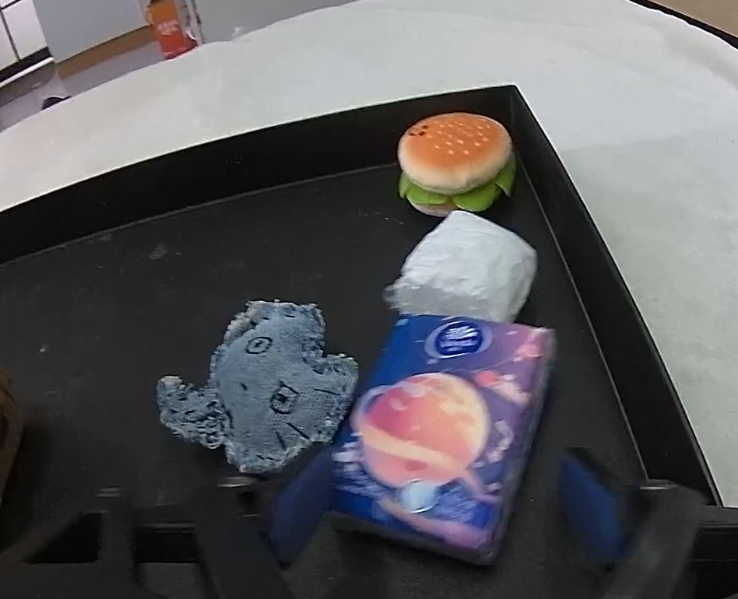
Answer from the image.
**Question:** I'd like to know which is nearer the camera: the purple tissue pack at (439, 426) or the black tray at (119, 287).
**Answer:** The purple tissue pack is closer to the camera.

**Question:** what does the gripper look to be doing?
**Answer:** Lining up to grasp a pack

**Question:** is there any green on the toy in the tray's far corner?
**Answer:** Yes, it has green leafy edges under the top.

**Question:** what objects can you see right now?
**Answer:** A toy burger, a white wrapped lump, a frayed denim-like piece and a blue-purple pack with a planet design, all in a black tray.

**Question:** Tell me whether the plush burger at (454, 162) is closer to the camera than the white wrapped packet at (471, 274). True or false?
**Answer:** false

**Question:** Calculate the distance from the white wrapped packet at (471, 274) to the purple tissue pack at (439, 426). Give it in centimeters.
**Answer:** Somewhere around 5.4 cm.

